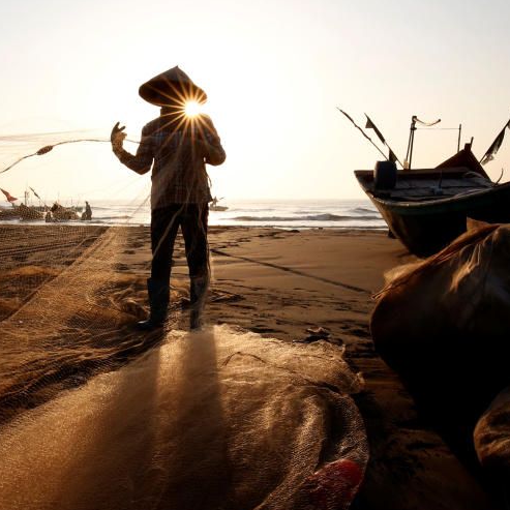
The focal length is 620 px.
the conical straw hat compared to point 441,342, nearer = point 441,342
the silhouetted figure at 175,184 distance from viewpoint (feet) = 14
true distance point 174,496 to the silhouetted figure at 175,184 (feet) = 9
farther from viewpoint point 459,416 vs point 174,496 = point 459,416
